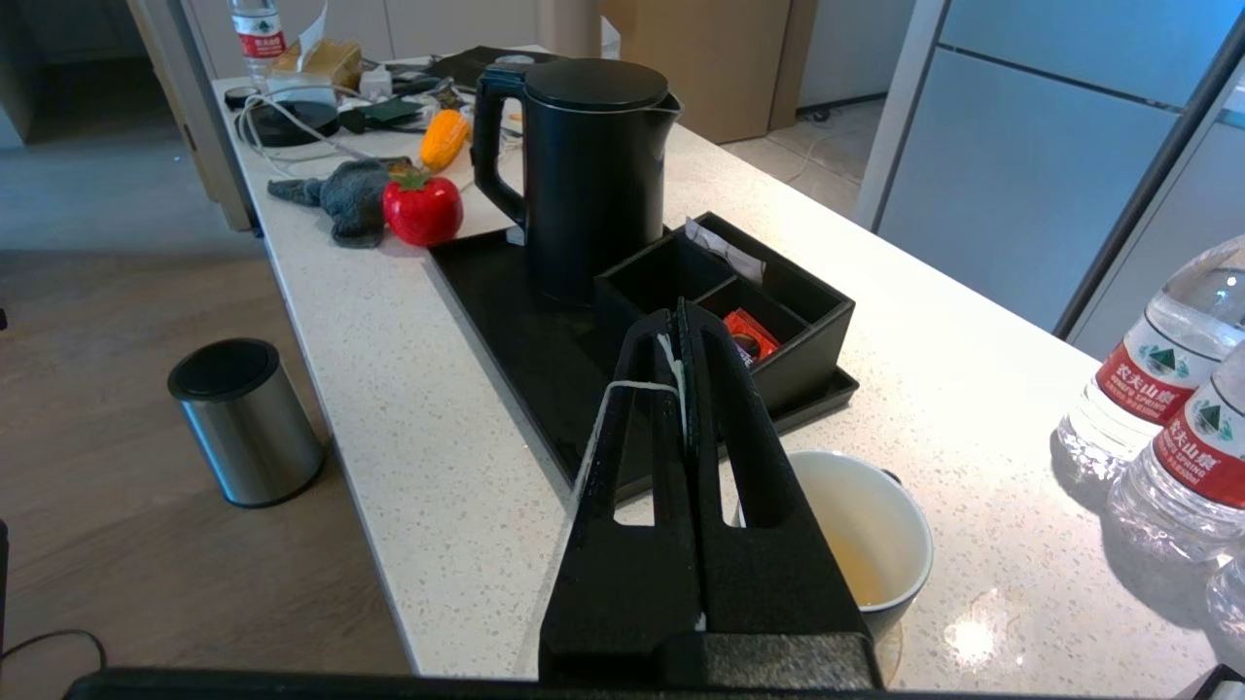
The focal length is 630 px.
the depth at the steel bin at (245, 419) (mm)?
1322 millimeters
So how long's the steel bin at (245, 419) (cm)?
39.2 centimeters
